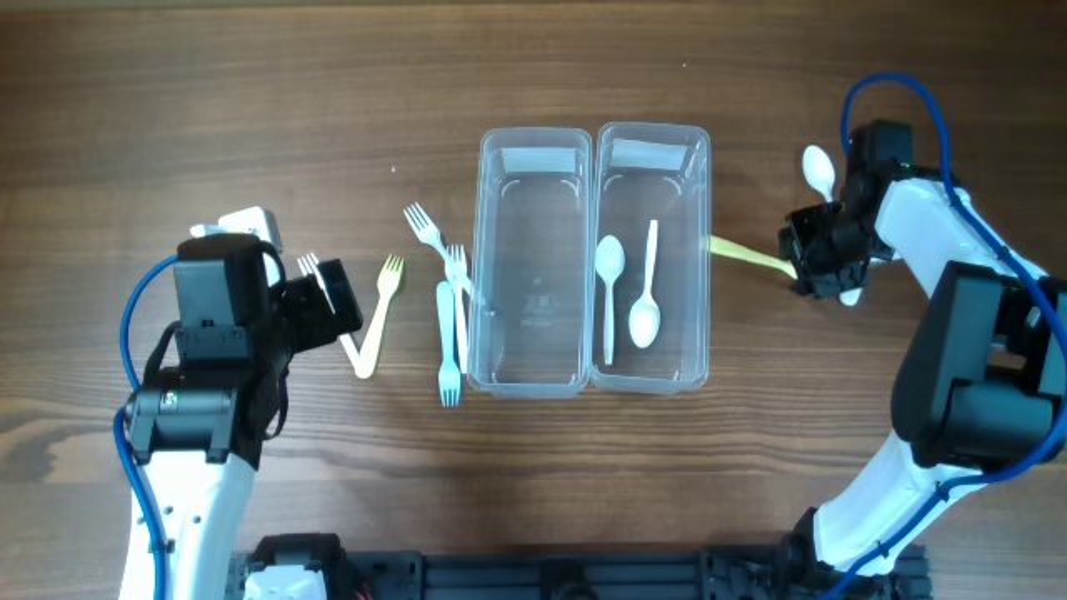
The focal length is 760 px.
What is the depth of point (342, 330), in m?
0.691
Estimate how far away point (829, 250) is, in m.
0.809
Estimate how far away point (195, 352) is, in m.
0.538
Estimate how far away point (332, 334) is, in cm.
67.0
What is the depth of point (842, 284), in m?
0.844
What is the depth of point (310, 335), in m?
0.669
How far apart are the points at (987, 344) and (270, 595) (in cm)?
57.2
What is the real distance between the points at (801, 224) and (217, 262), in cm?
61.9
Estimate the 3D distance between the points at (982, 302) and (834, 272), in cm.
35.8
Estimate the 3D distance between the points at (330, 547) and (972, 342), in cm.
54.9
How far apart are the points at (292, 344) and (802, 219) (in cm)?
56.6
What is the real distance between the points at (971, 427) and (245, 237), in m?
0.517
